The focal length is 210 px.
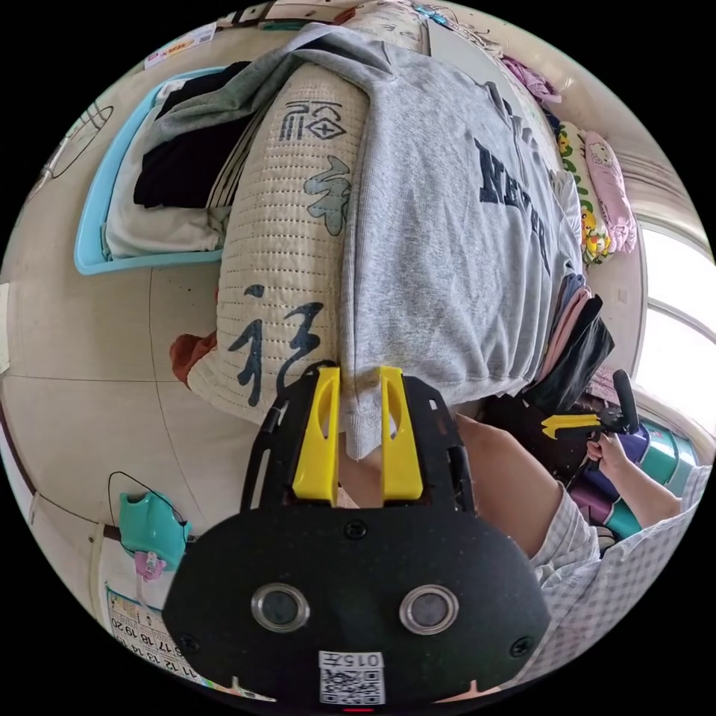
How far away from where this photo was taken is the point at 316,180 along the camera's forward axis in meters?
0.131

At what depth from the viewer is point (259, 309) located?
0.512ft

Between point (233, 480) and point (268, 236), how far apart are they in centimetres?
102.7

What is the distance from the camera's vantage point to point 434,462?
0.069m

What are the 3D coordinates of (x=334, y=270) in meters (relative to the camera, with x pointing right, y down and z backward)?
(-0.020, -0.075, -0.155)

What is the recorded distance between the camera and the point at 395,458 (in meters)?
0.072

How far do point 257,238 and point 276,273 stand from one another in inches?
1.46

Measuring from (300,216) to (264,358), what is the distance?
0.120m

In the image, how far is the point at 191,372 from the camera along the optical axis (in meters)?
0.220

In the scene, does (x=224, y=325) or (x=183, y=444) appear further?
(x=183, y=444)

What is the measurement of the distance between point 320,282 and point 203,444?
34.35 inches

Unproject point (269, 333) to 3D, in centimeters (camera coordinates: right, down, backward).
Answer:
(-7.4, -2.5, -16.0)

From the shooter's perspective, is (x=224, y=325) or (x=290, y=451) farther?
(x=224, y=325)

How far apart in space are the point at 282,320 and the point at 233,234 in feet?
0.333

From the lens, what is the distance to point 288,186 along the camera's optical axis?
5.12 inches

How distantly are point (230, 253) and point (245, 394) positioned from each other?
13.4cm

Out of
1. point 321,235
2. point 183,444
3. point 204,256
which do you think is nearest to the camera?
point 321,235

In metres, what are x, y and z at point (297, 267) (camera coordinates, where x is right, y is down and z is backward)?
(-0.049, -0.076, -0.149)

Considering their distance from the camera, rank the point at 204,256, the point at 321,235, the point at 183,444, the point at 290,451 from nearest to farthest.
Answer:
1. the point at 290,451
2. the point at 321,235
3. the point at 204,256
4. the point at 183,444

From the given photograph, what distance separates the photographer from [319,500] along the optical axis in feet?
0.199

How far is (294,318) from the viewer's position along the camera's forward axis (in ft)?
0.520

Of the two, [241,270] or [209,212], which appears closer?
[241,270]

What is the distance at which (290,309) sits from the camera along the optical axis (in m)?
0.156
